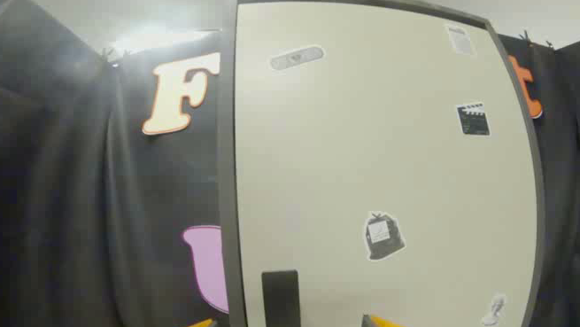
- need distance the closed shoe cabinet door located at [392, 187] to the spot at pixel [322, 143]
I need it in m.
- roughly 0.077 meters
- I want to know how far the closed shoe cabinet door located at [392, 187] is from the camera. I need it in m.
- About 0.249 meters.
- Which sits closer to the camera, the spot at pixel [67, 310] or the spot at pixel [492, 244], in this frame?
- The spot at pixel [492, 244] is nearer the lens.
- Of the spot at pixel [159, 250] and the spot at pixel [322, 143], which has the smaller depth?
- The spot at pixel [322, 143] sits closer.
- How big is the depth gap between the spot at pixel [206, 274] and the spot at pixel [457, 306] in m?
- The spot at pixel [206, 274] is 0.440 meters farther back.
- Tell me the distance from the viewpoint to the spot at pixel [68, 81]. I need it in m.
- 0.680 meters.
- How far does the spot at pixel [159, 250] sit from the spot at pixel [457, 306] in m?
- About 0.703 meters.
